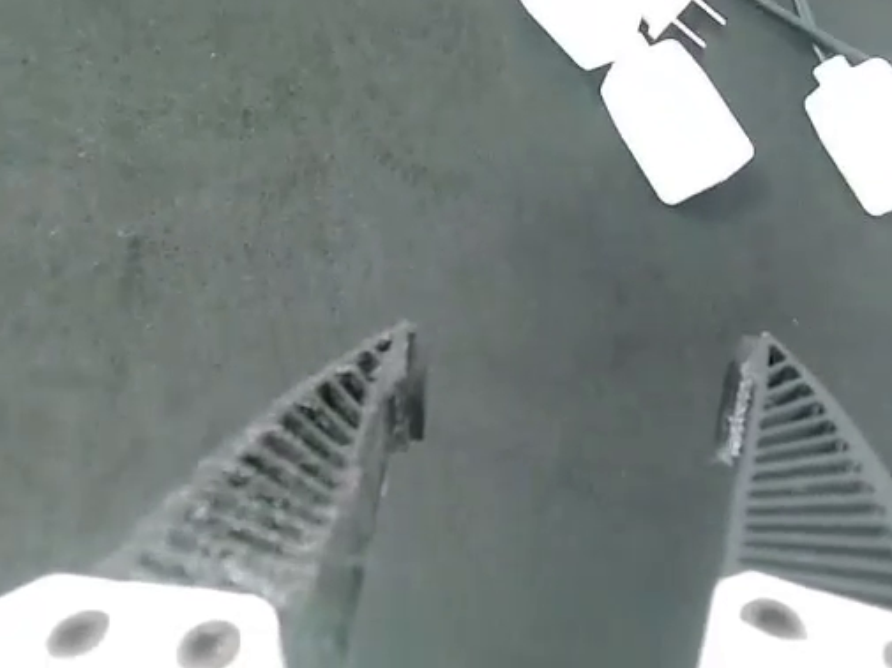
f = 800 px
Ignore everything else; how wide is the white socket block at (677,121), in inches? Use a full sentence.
In reality, the white socket block at (677,121) is 1.4 inches wide.
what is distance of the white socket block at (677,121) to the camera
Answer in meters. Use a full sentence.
From the viewpoint of this photo, the white socket block at (677,121) is 0.269 meters away.
